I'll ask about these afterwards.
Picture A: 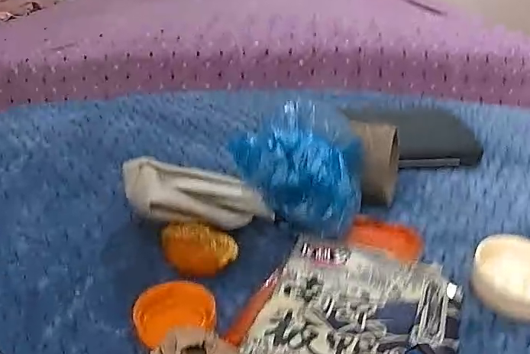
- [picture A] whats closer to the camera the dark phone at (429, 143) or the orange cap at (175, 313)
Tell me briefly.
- That would be the orange cap.
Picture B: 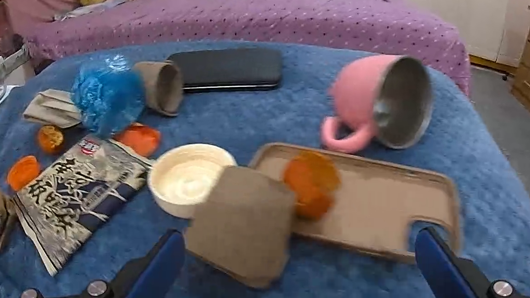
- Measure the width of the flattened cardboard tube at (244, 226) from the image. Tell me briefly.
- About 2.0 in, judging by the image.
